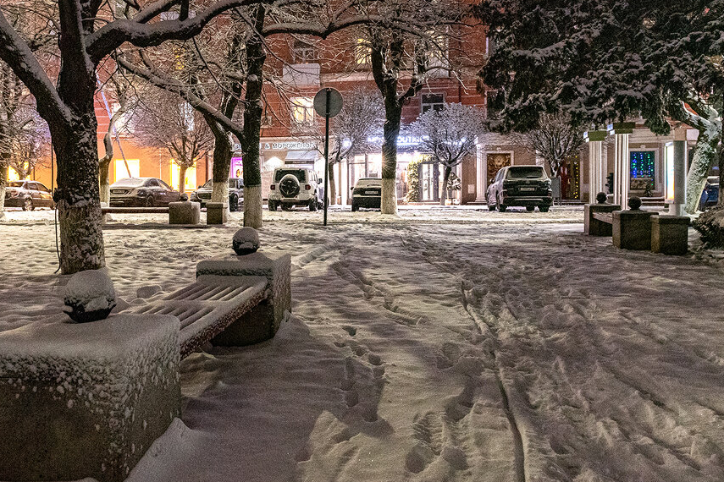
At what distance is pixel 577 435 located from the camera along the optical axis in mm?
3295

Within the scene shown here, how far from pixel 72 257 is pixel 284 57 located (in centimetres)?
3131

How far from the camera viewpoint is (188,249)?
1045 cm

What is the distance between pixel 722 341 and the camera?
4.86m

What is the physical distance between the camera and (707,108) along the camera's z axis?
16.0m

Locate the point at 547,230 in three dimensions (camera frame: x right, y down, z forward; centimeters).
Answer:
(473, -30, 1523)

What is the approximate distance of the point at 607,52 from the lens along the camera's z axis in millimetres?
11287

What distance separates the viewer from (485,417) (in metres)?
3.44

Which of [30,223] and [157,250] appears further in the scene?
[30,223]

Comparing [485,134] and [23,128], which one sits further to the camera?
[485,134]

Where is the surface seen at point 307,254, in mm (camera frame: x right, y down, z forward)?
(-931, 213, 9789)

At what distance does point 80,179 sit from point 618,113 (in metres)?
9.93

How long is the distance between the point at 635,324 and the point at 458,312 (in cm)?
158

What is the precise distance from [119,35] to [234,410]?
17.3 ft

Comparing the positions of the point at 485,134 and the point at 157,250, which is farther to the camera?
the point at 485,134

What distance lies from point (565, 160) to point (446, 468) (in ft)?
125

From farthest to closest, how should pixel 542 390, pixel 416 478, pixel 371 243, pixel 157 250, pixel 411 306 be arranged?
pixel 371 243
pixel 157 250
pixel 411 306
pixel 542 390
pixel 416 478

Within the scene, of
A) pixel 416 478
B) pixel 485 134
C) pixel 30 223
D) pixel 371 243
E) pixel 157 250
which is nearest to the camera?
pixel 416 478

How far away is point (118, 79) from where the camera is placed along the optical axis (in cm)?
1694

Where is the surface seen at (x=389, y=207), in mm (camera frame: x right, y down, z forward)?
(1038, -1301, 22101)

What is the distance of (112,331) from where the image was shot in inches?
92.3

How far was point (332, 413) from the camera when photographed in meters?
3.38

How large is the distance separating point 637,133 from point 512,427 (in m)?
37.5
